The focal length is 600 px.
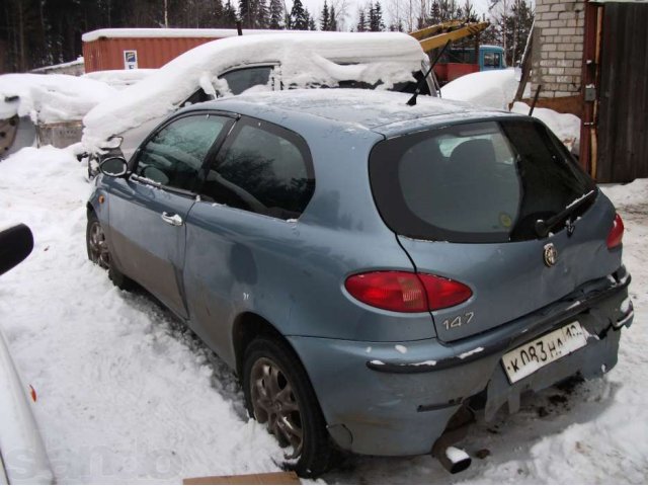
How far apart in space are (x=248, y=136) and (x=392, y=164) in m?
0.94

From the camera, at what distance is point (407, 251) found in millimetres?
2184

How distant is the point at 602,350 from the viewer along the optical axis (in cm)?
276

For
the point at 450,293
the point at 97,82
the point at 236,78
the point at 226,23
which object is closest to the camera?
the point at 450,293

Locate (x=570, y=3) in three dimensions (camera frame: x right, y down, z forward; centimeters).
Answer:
(375, -364, 905)

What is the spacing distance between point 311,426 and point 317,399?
0.13 meters

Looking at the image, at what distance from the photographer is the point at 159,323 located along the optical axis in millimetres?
4184

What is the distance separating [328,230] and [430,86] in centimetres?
545

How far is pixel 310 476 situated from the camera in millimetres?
2537

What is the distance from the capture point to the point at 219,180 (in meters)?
3.07

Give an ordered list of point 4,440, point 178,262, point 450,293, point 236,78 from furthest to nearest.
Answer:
point 236,78 → point 178,262 → point 450,293 → point 4,440

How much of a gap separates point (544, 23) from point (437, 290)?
28.2ft

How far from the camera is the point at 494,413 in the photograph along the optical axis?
237 centimetres

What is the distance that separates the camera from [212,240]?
2930mm

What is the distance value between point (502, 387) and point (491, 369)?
13cm

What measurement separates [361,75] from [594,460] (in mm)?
5456

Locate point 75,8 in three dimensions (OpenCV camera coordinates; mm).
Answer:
(-19543, -18429, 46812)

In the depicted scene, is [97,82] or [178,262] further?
[97,82]

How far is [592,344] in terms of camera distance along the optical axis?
2.67 meters

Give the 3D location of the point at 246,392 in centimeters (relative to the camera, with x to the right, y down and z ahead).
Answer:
(-38, 72, 289)

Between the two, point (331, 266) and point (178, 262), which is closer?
point (331, 266)

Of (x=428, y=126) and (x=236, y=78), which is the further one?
(x=236, y=78)

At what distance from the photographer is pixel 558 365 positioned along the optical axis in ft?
8.30
